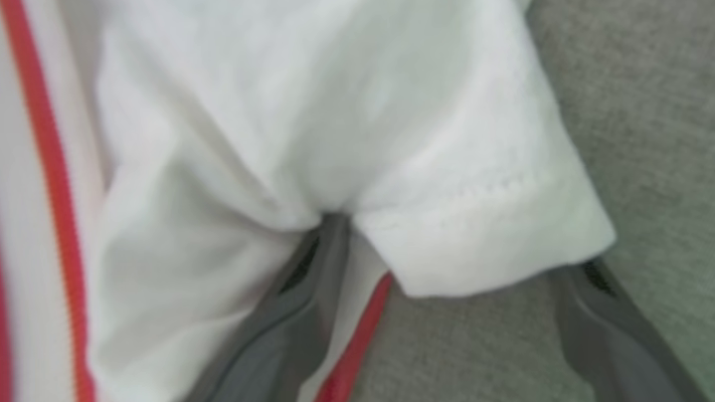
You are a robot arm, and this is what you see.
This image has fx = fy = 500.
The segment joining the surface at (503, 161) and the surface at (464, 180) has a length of 0.7 cm.
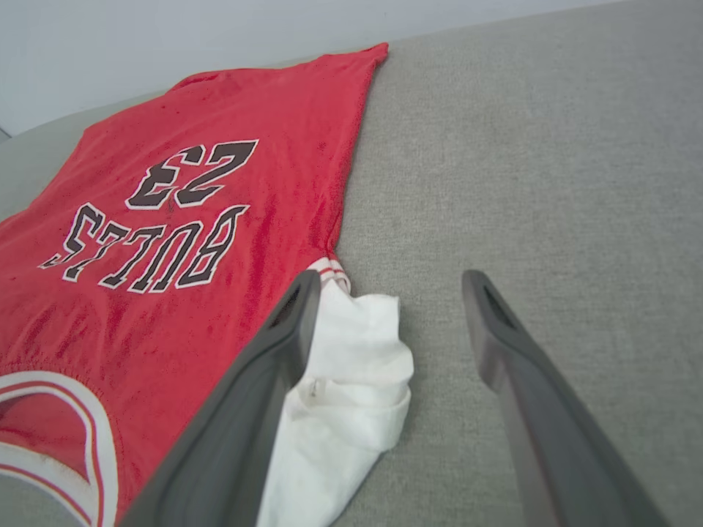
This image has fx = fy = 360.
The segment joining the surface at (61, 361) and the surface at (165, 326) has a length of 8.6 cm.
